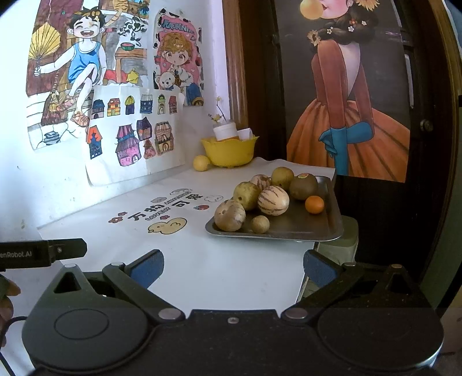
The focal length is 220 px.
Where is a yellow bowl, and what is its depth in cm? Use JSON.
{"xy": [230, 151], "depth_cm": 70.9}
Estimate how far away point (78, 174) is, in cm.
41.8
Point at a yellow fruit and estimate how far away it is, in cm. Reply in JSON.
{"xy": [201, 162], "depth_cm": 71.9}
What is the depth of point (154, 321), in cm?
5.0
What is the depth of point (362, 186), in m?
0.87
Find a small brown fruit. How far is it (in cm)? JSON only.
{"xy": [260, 224], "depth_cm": 30.4}
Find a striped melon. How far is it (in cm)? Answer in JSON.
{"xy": [273, 200], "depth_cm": 34.7}
